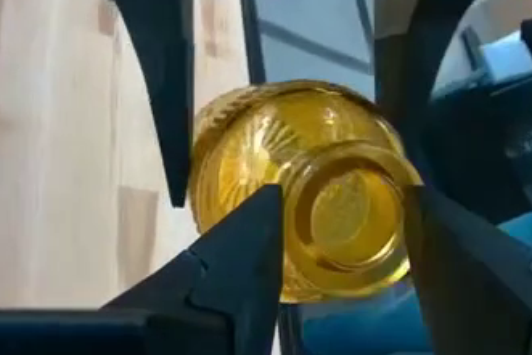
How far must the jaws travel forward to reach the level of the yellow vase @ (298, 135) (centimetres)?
2.2 centimetres.
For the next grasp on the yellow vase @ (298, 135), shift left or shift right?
Left, no doubt.
